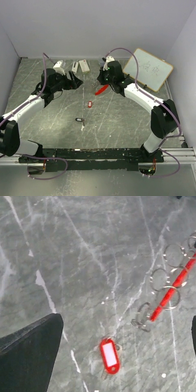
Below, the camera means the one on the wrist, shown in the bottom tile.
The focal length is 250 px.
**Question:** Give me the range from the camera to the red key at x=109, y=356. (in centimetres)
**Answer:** Looks like 34.0 centimetres.

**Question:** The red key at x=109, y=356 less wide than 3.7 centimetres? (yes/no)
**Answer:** yes

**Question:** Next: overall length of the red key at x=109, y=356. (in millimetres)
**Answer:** That's around 49 millimetres.

